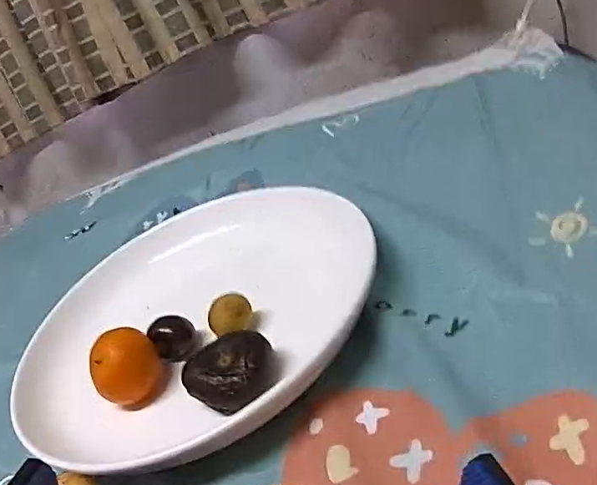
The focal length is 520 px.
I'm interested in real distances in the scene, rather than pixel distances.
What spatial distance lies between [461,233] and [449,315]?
68 millimetres

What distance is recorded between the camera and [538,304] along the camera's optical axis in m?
0.228

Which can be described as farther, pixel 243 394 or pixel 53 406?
pixel 53 406

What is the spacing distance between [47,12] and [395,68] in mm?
732

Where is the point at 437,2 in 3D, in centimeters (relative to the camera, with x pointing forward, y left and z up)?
(97.4, -29.5, 51.2)

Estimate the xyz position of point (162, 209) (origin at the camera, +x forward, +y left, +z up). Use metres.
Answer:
(0.527, 0.142, 0.037)

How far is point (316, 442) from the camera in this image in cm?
21.8

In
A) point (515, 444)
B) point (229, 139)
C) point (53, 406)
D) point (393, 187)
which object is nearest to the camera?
point (515, 444)

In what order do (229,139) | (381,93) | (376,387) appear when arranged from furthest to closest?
1. (229,139)
2. (381,93)
3. (376,387)

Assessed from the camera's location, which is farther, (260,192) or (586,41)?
(586,41)

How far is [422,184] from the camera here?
14.59 inches

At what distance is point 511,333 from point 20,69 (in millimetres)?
1116

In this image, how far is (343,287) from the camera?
0.944ft

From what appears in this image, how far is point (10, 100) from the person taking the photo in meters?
1.112

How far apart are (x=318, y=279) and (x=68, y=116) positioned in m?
0.954

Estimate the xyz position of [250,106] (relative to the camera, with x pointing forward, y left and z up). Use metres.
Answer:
(1.137, 0.106, 0.311)

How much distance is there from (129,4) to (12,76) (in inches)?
13.13

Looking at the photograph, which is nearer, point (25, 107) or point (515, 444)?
point (515, 444)

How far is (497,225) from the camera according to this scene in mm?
292

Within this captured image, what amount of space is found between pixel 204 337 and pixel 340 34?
0.894 meters

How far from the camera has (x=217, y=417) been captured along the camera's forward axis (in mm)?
249

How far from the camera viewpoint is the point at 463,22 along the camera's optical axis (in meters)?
0.986

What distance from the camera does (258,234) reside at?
381 mm
